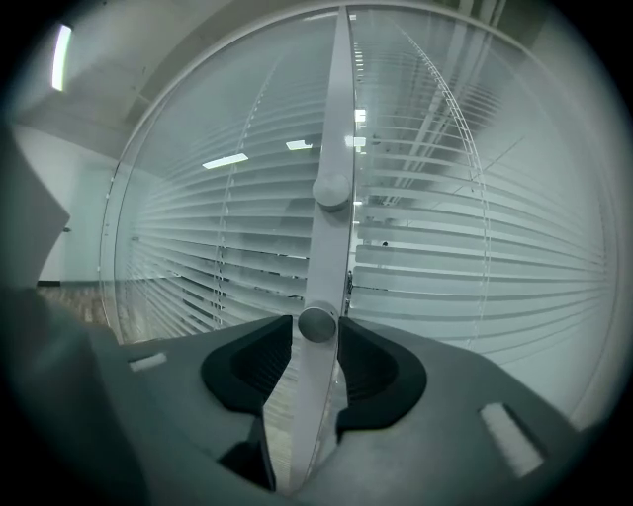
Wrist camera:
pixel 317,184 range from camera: 11.6 cm
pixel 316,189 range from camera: 11.6 cm
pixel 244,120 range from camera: 18.3 cm
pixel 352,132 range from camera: 11.6 cm
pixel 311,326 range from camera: 10.3 cm
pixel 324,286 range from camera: 12.2 cm
